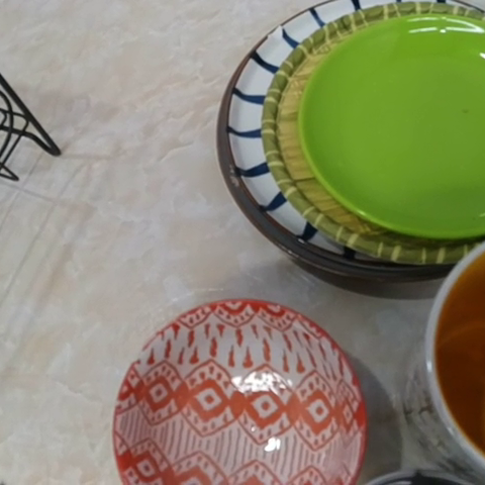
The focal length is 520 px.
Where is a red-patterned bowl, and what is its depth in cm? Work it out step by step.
Position in the image: (241, 393)
Edges: (119, 392), (360, 392)
Size in the image = 360 - 119 = 241 px
Actual size ~ 11.2 cm
Distance = focal length * actual size / size in the image = 520 * 11.2 / 241 = 24.2 cm
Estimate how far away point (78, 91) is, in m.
0.411
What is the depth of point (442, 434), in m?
0.156
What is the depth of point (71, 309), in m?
0.332
